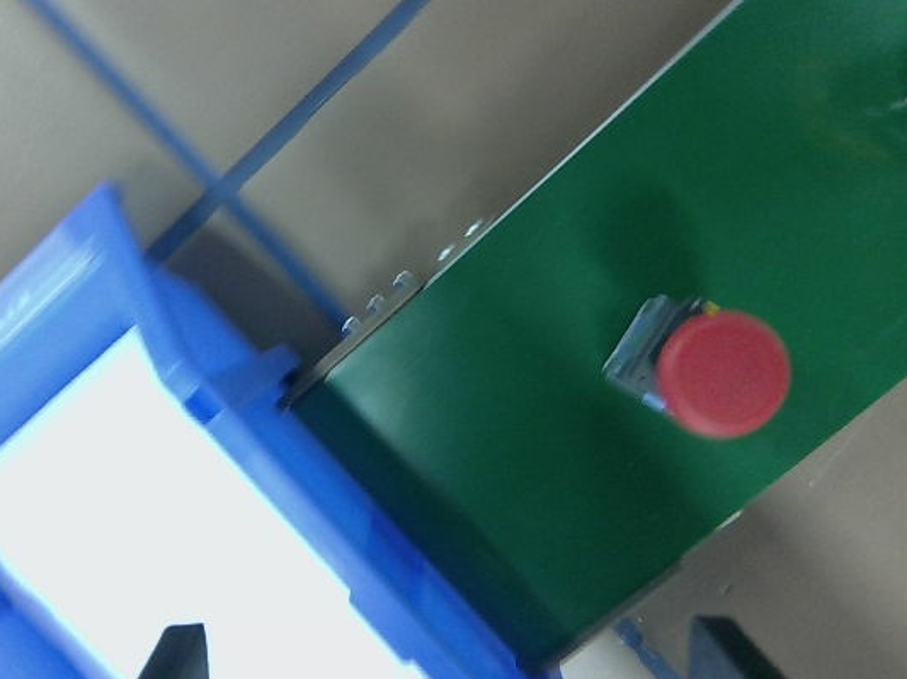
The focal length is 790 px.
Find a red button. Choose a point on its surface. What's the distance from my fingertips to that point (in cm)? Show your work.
Where the fingertips would meet: at (441, 640), depth ~ 16.0 cm
Red button: at (722, 370), depth ~ 23.6 cm
Ahead = object depth - fingertip depth = 23.6 - 16.0 = 7.6 cm
Right of the fingertips ~ 9.0 cm
Down from the fingertips ~ -5.4 cm
Distance = sqrt(ahead**2 + right**2 + down**2) = sqrt(7.6**2 + 9.0**2 + (-5.4)**2) = 13.0 cm
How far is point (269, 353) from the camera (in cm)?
35.5
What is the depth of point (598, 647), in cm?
39.4
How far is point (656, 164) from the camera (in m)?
0.301
